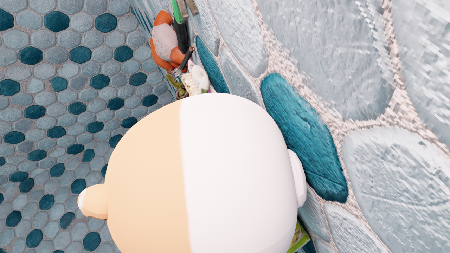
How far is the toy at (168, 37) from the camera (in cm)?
90.2
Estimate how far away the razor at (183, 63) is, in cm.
81.5
